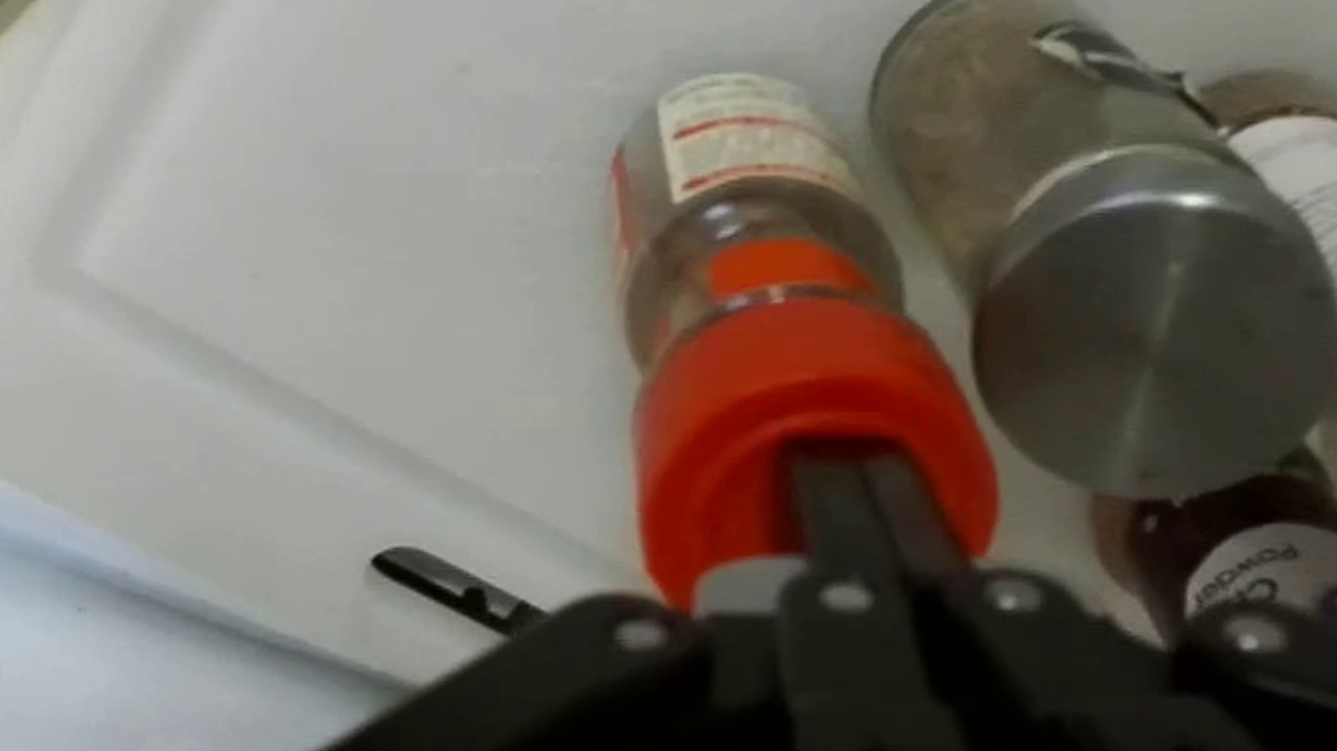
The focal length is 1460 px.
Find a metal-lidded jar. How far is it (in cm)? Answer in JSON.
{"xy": [1108, 244], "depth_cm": 17.7}
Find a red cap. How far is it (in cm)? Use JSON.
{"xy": [811, 359], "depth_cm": 16.8}
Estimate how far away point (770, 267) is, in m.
0.194
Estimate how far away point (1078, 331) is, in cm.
18.2
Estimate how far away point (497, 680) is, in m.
0.114
